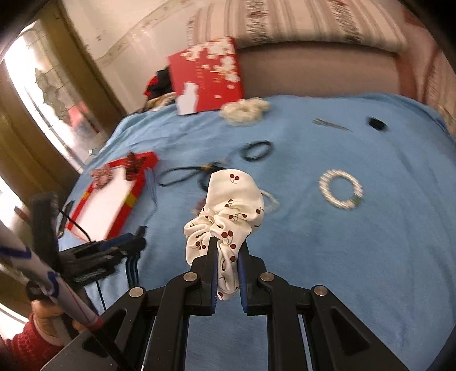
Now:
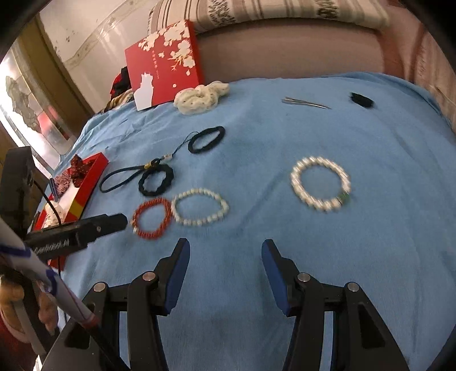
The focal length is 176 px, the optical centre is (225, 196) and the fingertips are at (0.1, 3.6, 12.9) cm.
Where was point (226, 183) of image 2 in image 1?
[274, 186]
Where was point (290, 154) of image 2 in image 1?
[320, 167]
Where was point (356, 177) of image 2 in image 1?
[366, 186]
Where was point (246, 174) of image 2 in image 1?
[288, 179]
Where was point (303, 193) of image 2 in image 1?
[327, 195]
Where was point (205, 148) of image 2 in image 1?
[256, 157]
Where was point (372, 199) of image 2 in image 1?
[377, 203]
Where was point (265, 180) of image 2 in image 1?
[302, 185]
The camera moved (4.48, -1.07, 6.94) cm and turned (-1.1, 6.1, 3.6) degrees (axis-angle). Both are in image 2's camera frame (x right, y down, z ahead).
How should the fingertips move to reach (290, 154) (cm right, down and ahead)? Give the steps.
Match in image 1: (320, 167)
Lens distortion: too large to triangulate
Estimated depth: about 19.4 cm
Right of the camera: about 7.7 cm
Down from the camera: about -5.0 cm
From the fingertips = (right, down, depth) - fingertips = (7.7, -5.0, 19.4) - (0.1, 3.6, 12.9) = (7.6, -8.6, 6.5) cm
Between the fingers? no
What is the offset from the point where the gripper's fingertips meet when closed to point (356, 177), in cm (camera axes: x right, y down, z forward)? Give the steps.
Match in image 1: (366, 186)
Lens distortion: too large to triangulate
Estimated depth: about 15.1 cm
Right of the camera: about 14.2 cm
Down from the camera: about -2.1 cm
From the fingertips = (right, down, depth) - fingertips = (14.2, -2.1, 15.1) - (0.1, 3.6, 12.9) = (14.1, -5.7, 2.2) cm
Between the fingers? no
